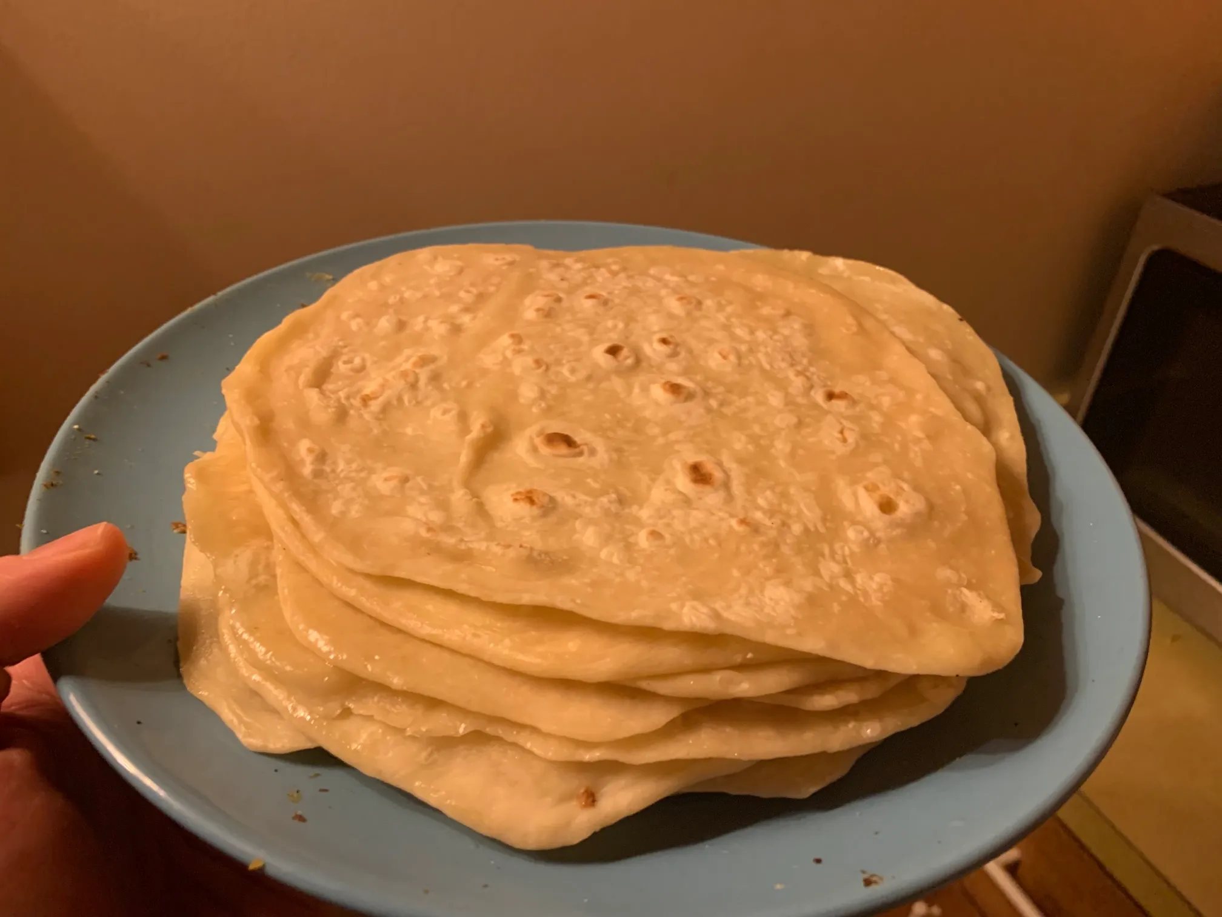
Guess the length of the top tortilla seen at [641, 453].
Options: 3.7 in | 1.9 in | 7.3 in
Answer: 7.3 in
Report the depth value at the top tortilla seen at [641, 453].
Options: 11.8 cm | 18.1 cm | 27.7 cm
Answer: 27.7 cm
